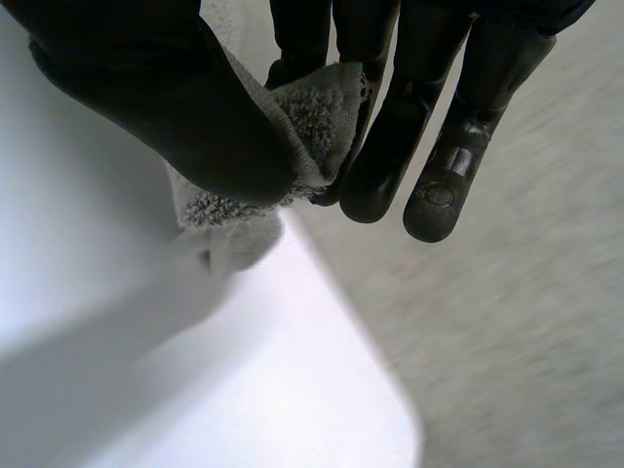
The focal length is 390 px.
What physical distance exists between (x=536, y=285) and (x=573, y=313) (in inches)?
2.34

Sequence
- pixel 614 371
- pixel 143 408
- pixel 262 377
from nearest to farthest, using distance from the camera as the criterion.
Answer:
1. pixel 143 408
2. pixel 262 377
3. pixel 614 371

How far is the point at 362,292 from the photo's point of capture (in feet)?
2.063

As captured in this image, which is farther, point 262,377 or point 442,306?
point 442,306

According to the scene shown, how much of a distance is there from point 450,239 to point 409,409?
0.285 meters

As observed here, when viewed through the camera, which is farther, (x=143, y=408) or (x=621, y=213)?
(x=621, y=213)

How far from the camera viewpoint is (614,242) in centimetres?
49.1

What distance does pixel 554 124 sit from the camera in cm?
49.5

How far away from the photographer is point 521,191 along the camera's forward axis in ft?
1.710

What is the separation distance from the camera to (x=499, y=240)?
0.541 meters

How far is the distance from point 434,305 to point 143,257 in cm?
42.5

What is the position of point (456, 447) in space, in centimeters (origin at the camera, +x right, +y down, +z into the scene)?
(23.8, 34.8, 61.2)

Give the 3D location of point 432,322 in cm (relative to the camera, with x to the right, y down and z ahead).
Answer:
(19.2, 14.2, 59.4)

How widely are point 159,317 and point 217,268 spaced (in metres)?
0.106

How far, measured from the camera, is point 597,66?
0.470 metres

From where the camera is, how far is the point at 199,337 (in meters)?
0.346

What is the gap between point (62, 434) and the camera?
229 millimetres

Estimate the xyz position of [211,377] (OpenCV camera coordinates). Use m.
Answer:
(-0.083, 0.125, 0.326)

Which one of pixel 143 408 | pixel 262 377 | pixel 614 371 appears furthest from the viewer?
pixel 614 371

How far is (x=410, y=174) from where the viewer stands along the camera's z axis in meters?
0.570

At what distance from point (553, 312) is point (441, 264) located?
162mm

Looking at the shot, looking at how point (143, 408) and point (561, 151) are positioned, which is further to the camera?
point (561, 151)

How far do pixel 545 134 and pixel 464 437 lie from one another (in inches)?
18.54
